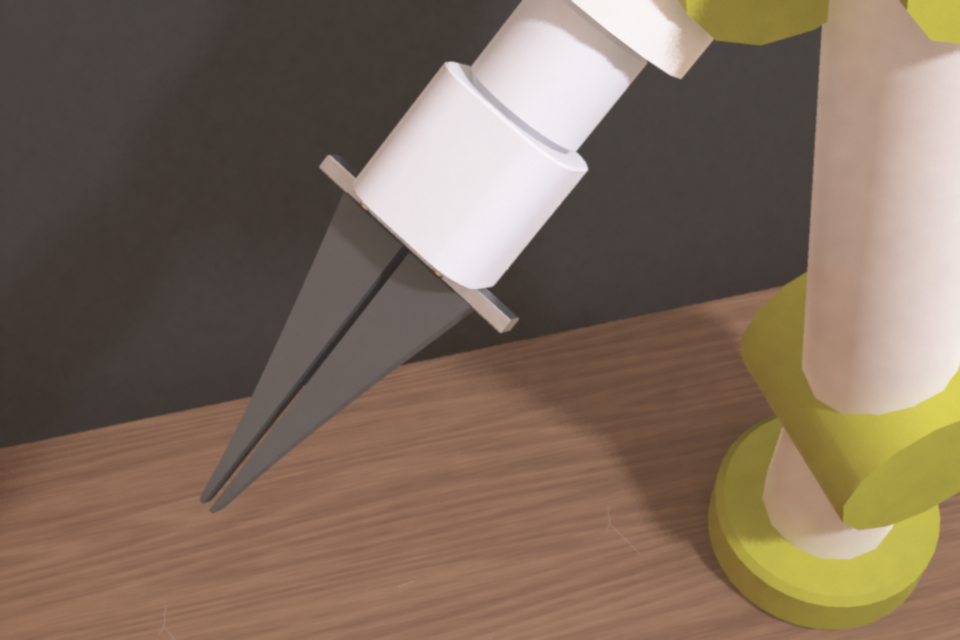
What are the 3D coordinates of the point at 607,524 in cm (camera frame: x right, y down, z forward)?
(6.9, 11.0, 86.0)

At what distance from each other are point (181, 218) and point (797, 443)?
34.6 cm

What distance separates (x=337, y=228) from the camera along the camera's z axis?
554 millimetres

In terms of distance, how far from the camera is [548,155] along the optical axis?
0.513 m

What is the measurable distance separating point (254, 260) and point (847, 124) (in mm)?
438

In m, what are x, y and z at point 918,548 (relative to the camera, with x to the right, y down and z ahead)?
(0.224, 0.117, 0.816)

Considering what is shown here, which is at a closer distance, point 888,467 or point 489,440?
point 888,467

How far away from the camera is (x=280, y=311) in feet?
3.095

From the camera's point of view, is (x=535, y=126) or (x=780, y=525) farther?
(x=780, y=525)

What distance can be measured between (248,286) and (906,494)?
390 millimetres

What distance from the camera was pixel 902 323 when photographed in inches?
24.70

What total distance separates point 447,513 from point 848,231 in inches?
13.42

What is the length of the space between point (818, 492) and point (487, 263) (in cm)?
30.5

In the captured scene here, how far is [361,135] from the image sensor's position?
83.7cm

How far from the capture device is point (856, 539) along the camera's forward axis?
31.26 inches

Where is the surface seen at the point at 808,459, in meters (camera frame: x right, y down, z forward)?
(0.151, 0.064, 0.733)

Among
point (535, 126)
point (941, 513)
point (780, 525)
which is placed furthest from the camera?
point (941, 513)

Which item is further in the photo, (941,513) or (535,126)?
(941,513)

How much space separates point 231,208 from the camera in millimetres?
857

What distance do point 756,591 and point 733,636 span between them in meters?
0.027

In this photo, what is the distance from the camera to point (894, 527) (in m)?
0.823

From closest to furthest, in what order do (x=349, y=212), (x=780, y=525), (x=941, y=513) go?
(x=349, y=212) < (x=780, y=525) < (x=941, y=513)

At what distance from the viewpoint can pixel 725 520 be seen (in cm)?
82.5
